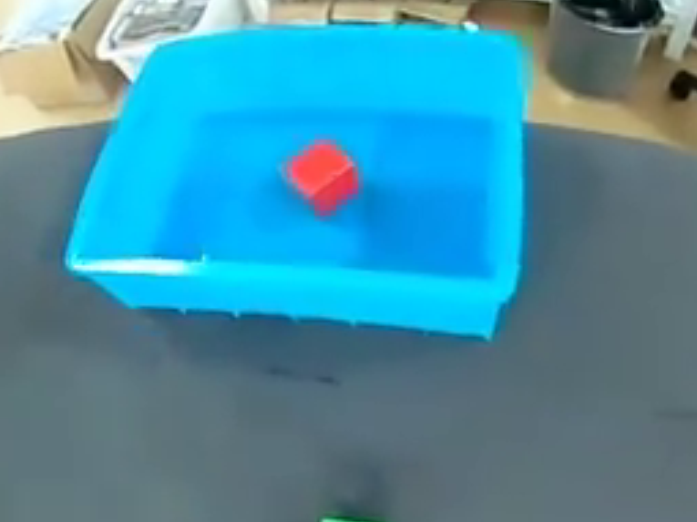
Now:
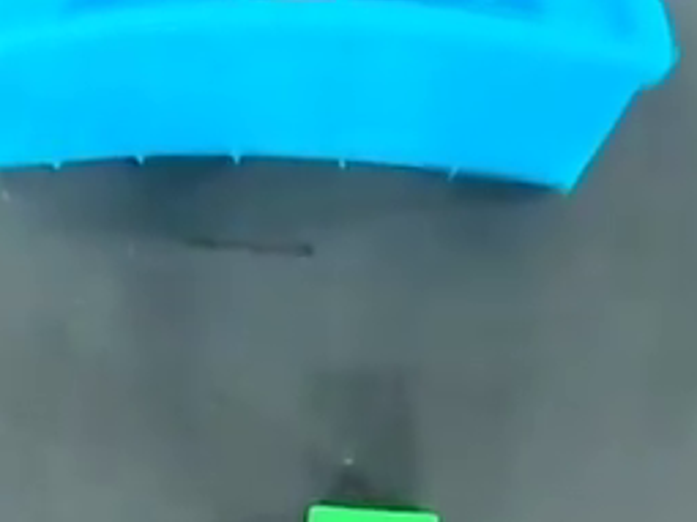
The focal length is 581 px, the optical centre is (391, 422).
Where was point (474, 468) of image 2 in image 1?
[417, 504]
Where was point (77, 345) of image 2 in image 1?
[203, 425]
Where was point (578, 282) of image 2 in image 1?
[488, 399]
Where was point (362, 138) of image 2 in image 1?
[363, 314]
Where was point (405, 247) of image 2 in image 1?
[388, 378]
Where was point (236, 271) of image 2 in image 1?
[294, 389]
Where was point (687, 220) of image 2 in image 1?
[571, 352]
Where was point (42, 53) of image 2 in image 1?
[182, 271]
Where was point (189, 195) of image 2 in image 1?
[267, 340]
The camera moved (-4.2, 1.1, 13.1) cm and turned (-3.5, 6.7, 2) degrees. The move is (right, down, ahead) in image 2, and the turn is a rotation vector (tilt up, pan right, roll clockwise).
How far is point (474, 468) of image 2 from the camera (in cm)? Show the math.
Same point in image 1: (417, 504)
Lens distortion: small
With the camera's turn undone = (417, 504) rotated by (3.5, -6.7, -2) degrees = (351, 468)
Parallax in x = 351 - 474 = -123 px
Pixels from centre = 351 - 391 = -40 px
Depth = (focal length * move right - pixels from centre * move ahead) / parallax = (581 * (-4.2) - (-40) * 13.1) / (-123) = (-2440.2 - (-524)) / (-123) = -1916.2 / (-123) = 15.6 cm
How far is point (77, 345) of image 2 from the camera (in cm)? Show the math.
Same point in image 1: (203, 425)
Lens distortion: too large to triangulate
Depth by eye: about 15.4 cm
